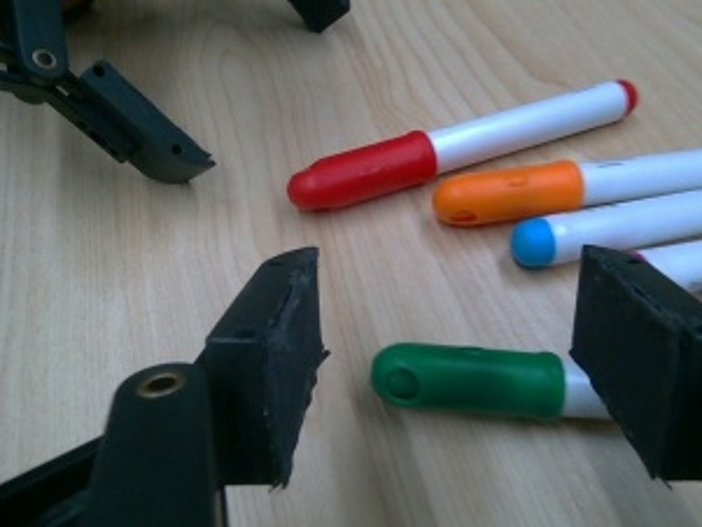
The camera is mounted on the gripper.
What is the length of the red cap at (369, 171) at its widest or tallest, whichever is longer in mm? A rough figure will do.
47 millimetres

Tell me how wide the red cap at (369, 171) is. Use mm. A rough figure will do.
15 millimetres

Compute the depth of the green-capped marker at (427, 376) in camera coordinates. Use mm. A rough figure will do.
124 millimetres

